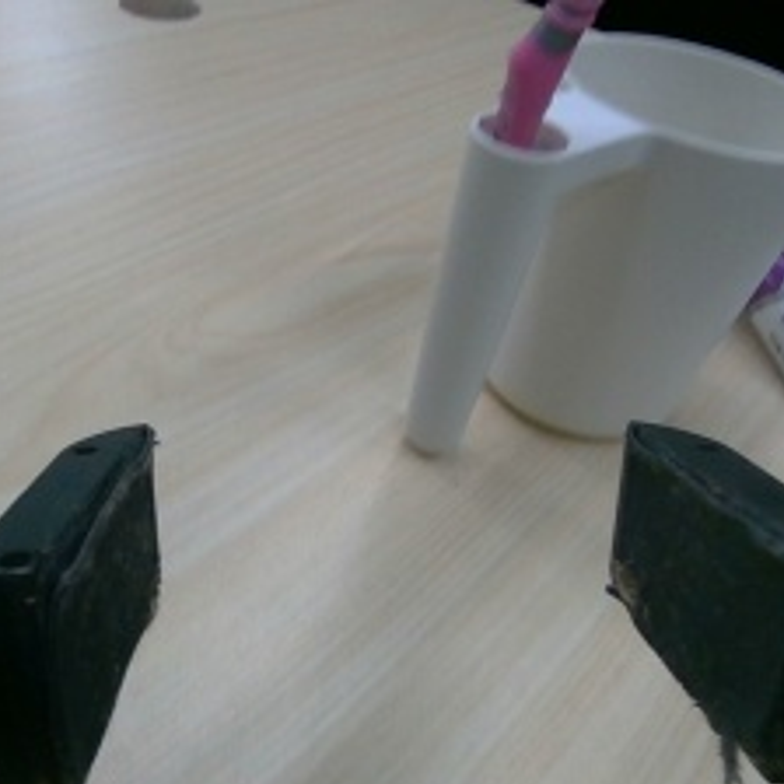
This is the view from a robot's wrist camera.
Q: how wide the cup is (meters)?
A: About 0.140 m.
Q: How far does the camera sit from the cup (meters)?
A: About 0.186 m.
